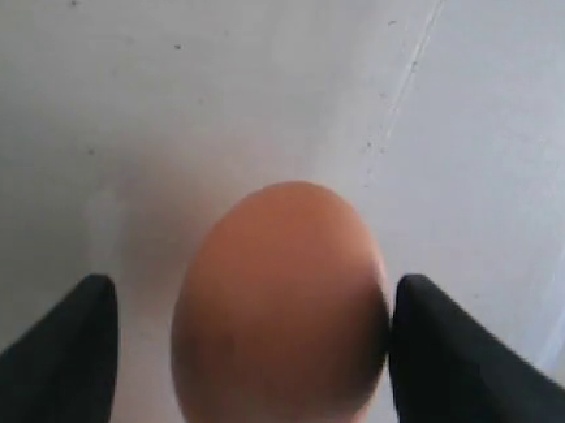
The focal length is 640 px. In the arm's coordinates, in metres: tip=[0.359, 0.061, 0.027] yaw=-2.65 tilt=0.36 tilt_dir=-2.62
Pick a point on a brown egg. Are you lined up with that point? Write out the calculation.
Brown egg: pixel (279, 340)
Spot straight below the gripper: (257, 320)
Offset right in the image ≈ -0.002 m
Offset up in the image ≈ 0.005 m (as if seen from straight overhead; perspective puts the point's pixel below the landing spot)
Image right, in the arm's axes = (cos(yaw), sin(yaw)) = (cos(-2.65), sin(-2.65)) = (-0.882, -0.472)
Image up, in the arm's axes = (-sin(yaw), cos(yaw)) = (0.472, -0.882)
Move = offset right × image right + offset up × image up = -0.002 × (-0.882, -0.472) + 0.005 × (0.472, -0.882) = (0.004, -0.003) m
Goal = tip + move = (0.359, 0.061) + (0.004, -0.003) = (0.363, 0.058) m
Distance to move = √(0.004² + (-0.003)²) = 0.005 m
Lined up (within 0.02 m)? 0.005 < 0.02, so yes
